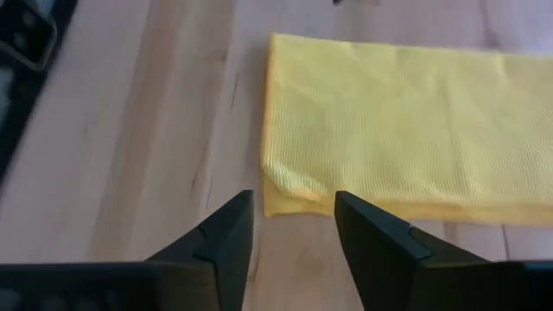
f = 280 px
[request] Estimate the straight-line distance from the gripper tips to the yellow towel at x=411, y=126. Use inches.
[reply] 6.2 inches
